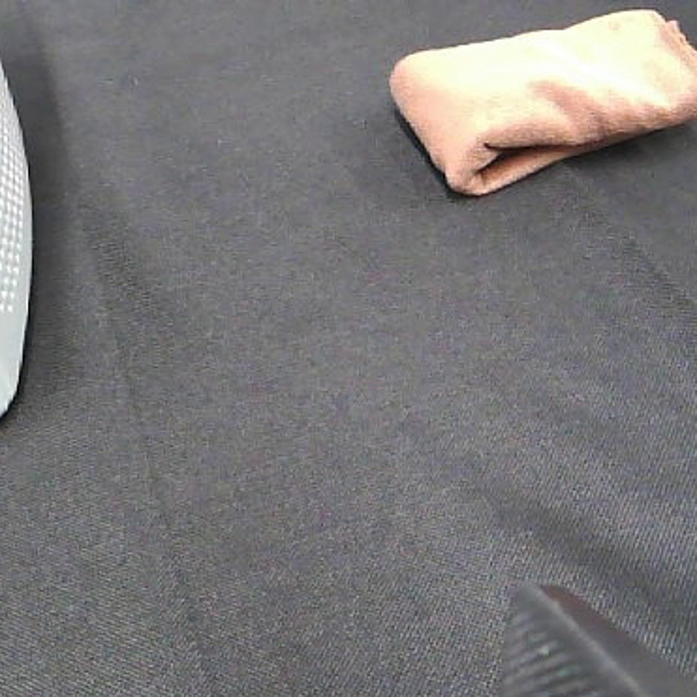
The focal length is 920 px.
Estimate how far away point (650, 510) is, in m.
0.39
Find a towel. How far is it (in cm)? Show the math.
Pixel: (504, 108)
Edge pixels: (419, 134), (684, 39)
Apparent size = sqrt((684 - 419)^2 + (134 - 39)^2) = 282 px
Real size ≈ 15.9 cm
Depth = focal length * real size / apparent size = 920 * 15.9 / 282 = 51.9 cm
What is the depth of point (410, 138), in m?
0.58
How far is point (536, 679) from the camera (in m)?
0.11
